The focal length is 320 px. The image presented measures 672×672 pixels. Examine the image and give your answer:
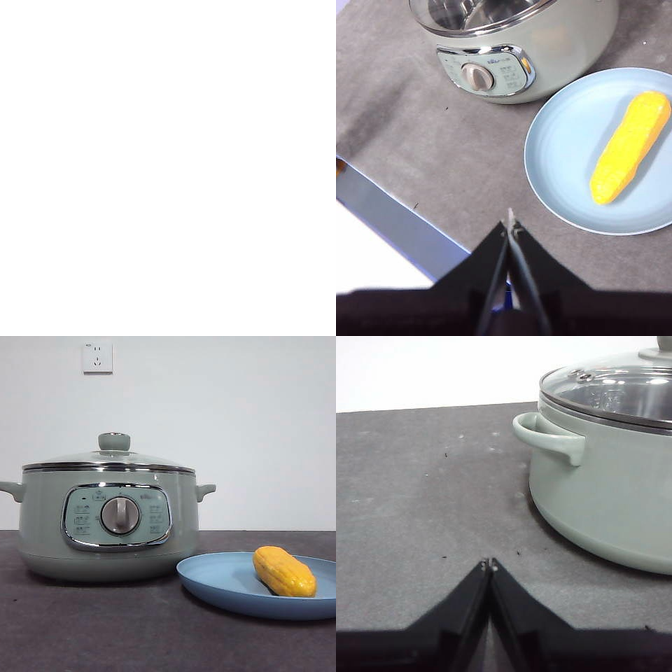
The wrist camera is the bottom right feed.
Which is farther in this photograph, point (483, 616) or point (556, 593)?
point (556, 593)

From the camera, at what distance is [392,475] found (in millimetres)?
447

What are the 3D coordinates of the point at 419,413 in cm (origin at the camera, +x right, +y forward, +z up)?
(-18.5, 68.9, 19.9)

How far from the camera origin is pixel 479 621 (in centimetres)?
10.1

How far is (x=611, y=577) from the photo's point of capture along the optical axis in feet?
0.935

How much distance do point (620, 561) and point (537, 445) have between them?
0.122 meters

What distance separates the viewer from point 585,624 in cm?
24.6

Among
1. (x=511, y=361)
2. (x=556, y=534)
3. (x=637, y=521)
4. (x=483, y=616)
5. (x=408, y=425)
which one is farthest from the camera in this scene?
(x=511, y=361)

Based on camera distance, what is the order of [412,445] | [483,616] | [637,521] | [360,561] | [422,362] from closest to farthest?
1. [483,616]
2. [637,521]
3. [360,561]
4. [412,445]
5. [422,362]

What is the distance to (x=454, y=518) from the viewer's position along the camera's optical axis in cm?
35.9

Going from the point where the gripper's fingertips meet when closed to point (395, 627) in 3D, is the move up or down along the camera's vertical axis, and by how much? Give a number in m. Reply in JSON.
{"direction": "down", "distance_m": 0.068}

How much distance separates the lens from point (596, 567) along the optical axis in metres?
0.295

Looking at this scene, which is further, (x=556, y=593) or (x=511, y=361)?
(x=511, y=361)

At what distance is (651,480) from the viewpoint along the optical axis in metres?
0.226

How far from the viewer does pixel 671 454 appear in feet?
0.702

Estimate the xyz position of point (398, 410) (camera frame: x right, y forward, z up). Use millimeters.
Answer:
(-237, 706, 210)

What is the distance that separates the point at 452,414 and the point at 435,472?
0.267 m

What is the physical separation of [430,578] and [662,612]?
19.2 cm

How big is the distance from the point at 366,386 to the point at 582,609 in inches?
25.63

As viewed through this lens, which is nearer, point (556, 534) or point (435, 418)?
point (556, 534)

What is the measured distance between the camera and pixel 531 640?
6.1cm

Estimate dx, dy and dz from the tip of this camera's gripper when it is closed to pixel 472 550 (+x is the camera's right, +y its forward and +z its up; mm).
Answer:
(-25, 183, -20)

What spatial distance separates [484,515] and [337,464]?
267mm

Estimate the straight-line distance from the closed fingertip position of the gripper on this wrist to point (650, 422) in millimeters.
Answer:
154

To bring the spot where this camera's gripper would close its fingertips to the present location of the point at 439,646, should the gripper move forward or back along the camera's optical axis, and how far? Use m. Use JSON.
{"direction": "back", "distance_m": 0.079}

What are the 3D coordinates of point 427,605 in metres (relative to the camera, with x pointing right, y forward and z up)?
(-0.063, 0.259, -0.083)

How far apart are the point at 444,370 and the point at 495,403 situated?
13.7 cm
